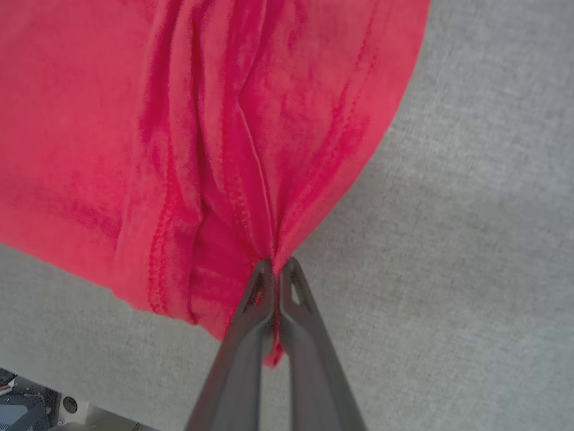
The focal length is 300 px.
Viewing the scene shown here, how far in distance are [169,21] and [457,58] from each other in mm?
107

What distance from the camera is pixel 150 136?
4.39 inches

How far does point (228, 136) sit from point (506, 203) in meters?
0.110

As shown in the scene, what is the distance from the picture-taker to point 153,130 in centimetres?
11.2

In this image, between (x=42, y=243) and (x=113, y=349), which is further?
(x=113, y=349)

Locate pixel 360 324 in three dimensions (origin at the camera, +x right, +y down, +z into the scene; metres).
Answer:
(0.032, 0.048, 0.133)

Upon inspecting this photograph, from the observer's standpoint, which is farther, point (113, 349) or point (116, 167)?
point (113, 349)

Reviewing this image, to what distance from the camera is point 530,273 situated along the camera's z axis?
125mm

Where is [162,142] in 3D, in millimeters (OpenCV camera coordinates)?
(-48, -28, 112)

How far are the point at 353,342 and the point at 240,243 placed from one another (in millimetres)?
69

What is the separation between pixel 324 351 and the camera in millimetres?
66

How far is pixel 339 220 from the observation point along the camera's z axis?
0.123 m

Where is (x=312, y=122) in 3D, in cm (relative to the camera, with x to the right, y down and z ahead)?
(0.9, -3.4, 10.9)

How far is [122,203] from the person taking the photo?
4.56 inches

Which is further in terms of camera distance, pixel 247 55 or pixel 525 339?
pixel 525 339

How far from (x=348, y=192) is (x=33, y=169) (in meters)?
0.134

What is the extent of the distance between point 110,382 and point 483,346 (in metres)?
0.184

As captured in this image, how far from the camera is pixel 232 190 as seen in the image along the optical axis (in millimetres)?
108

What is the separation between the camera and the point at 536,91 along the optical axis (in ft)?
0.374

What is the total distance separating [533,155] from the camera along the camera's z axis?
117mm

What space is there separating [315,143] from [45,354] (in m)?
0.184
